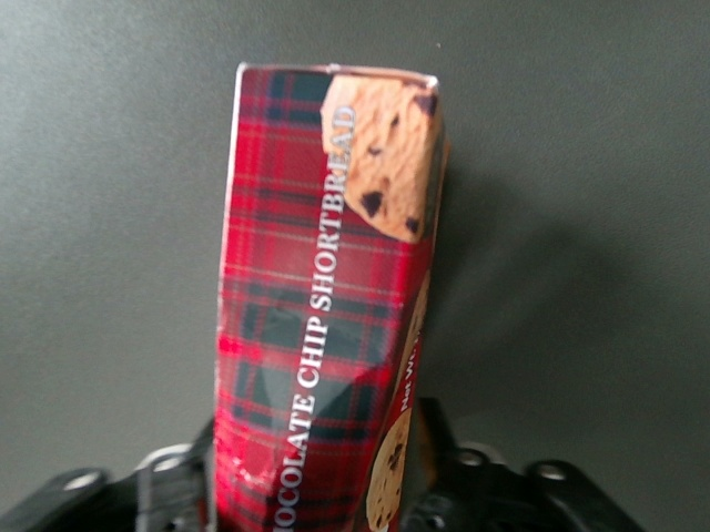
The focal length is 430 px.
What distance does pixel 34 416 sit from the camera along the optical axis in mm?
196

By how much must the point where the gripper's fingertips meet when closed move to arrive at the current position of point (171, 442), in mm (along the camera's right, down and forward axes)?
(-69, 22, 22)

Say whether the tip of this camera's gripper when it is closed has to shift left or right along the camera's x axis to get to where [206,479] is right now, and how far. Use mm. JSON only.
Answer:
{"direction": "left", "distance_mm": 30}

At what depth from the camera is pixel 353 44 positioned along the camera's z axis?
15.7 centimetres

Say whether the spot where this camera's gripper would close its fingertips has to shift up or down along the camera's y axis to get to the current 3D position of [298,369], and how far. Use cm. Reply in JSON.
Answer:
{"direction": "up", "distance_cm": 3.1}

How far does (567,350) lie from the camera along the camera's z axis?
0.160 metres

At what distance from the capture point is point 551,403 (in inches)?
6.43

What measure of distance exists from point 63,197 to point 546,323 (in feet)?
0.658

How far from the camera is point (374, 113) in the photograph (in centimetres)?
8.7

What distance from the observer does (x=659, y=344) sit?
0.504ft

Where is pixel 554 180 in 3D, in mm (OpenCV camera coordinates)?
(70, -33, 152)

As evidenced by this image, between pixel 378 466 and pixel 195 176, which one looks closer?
pixel 378 466

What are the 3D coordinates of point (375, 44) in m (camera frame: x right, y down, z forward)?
(0.006, -0.083, 0.156)

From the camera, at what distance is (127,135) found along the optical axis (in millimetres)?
171

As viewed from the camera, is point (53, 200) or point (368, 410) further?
point (53, 200)

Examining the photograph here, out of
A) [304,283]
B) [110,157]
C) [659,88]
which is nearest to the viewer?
[304,283]

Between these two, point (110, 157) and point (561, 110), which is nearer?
point (561, 110)

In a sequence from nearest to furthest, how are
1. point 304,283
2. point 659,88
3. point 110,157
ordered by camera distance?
1. point 304,283
2. point 659,88
3. point 110,157

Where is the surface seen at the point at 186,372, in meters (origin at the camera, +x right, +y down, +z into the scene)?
(-0.072, 0.043, 0.181)

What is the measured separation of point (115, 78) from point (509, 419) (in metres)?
0.205

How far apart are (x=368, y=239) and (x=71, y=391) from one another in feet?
0.574

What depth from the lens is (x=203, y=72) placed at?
0.538ft

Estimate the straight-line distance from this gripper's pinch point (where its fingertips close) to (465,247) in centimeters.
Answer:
8.1

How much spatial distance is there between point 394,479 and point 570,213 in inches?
4.30

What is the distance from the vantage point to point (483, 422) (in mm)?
169

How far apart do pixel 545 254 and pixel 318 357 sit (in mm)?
104
